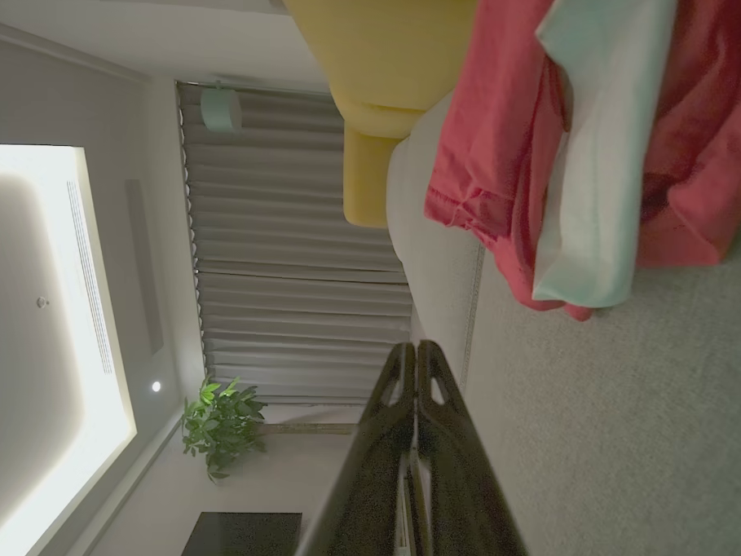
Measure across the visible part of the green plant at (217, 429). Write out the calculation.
Actual span ≈ 60.6 cm
Opposite edges: (182, 430), (258, 429)
Apparent span = √((258 − 182)² + (430 − 429)²) = 76 px
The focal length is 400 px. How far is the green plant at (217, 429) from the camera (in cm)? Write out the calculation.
Distance from the camera = focal length × actual span ÷ apparent span = 400 × 60.6 ÷ 76 = 318.9 cm
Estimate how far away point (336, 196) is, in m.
3.530
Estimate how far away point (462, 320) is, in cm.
62.7
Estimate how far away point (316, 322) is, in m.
3.917
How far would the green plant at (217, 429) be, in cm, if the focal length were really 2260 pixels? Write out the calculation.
Distance from the camera = focal length × actual span ÷ apparent span = 2260 × 60.6 ÷ 76 = 1802.1 cm
